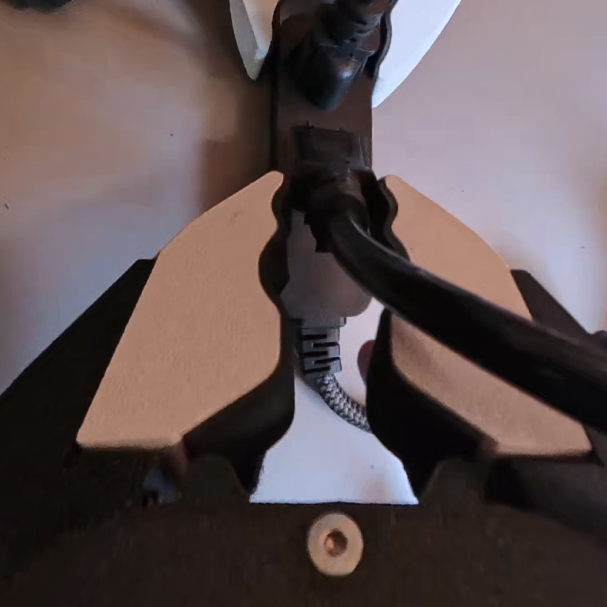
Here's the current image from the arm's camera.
The actual distance between point (x=277, y=289) and point (x=65, y=457) is close to 0.05 m.
Of point (x=277, y=157) and point (x=277, y=289), the more distant from the viewpoint is point (x=277, y=157).
The Euclidean distance from point (x=277, y=157) to point (x=254, y=328) measures 0.11 m.
The depth of point (x=214, y=200) exceeds that of point (x=254, y=328) by 0.11 m.
The distance between the camera and point (x=65, y=457) comes out to 0.07 m.
The distance from point (x=214, y=200) to point (x=172, y=226) is 0.02 m.
